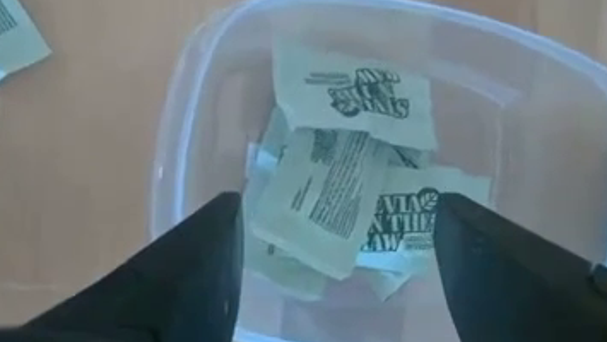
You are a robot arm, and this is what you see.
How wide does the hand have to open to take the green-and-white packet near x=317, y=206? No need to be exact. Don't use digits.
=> Three centimetres
